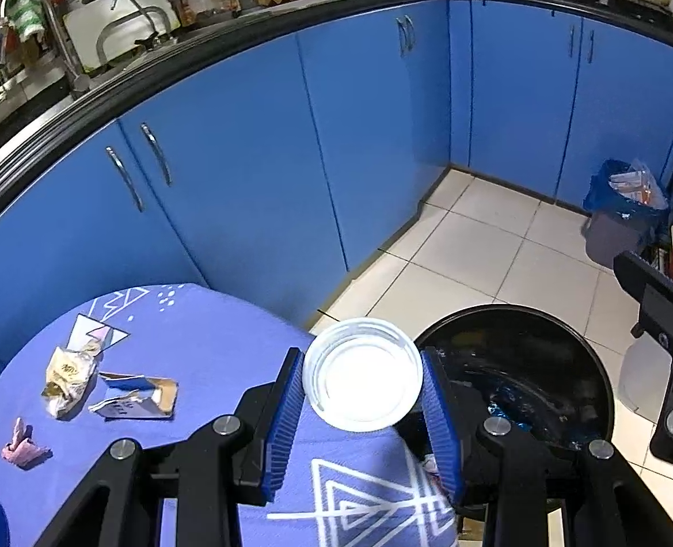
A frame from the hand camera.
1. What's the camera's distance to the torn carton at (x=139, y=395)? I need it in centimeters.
That's 22.5 centimeters.
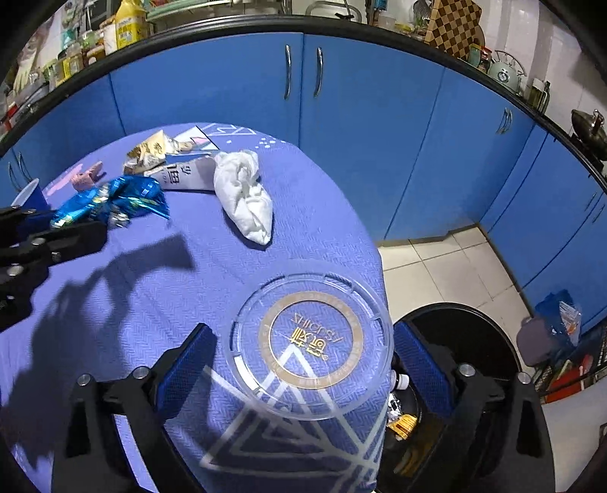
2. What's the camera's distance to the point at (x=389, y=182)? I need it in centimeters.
That's 64.4 centimeters.
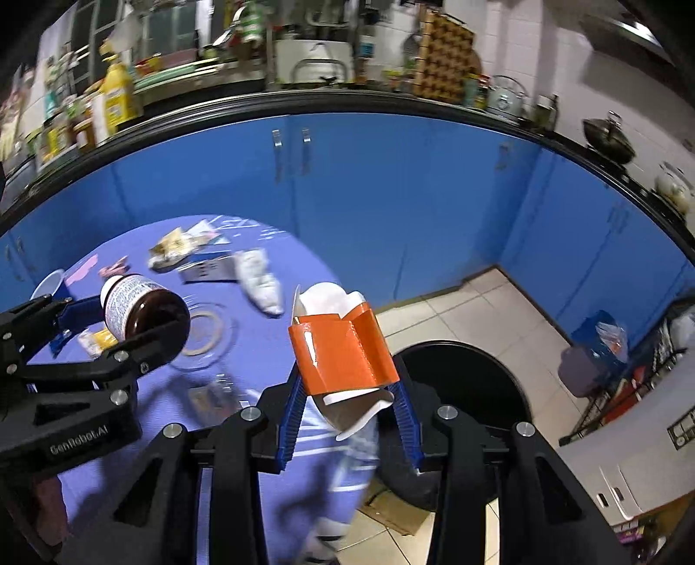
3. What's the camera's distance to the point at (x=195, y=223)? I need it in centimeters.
That's 38.5 centimeters.
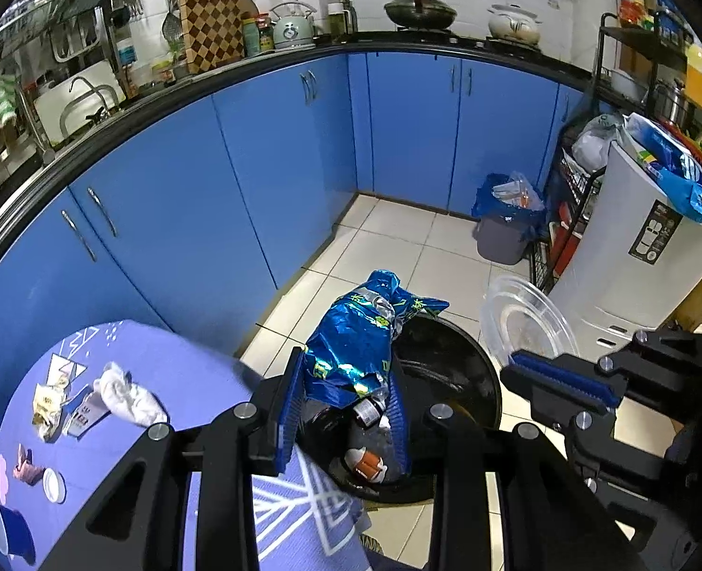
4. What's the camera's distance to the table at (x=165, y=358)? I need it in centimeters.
That's 23.5 centimeters.
